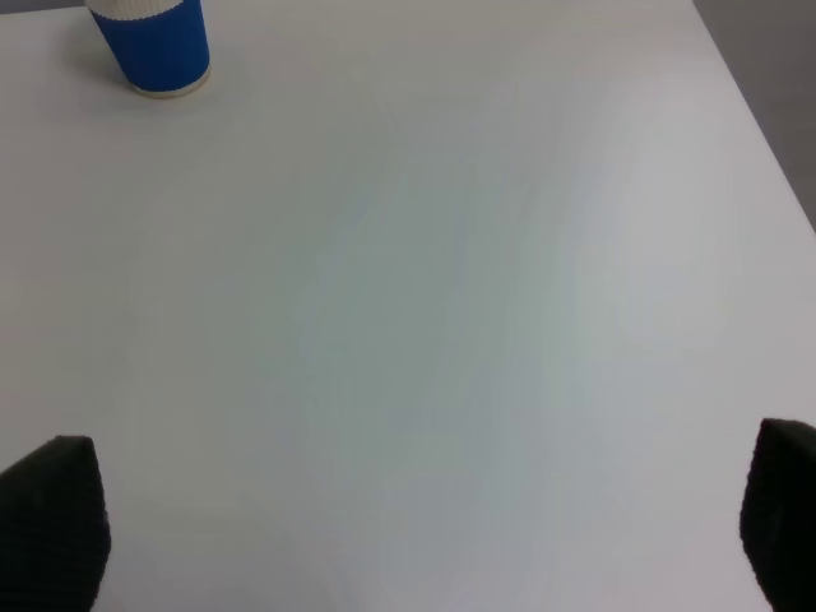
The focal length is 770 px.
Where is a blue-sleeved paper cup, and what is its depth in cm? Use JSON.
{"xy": [153, 45], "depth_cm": 47.2}
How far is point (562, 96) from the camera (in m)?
0.497
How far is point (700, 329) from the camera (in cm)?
37.9
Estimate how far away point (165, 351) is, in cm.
38.5
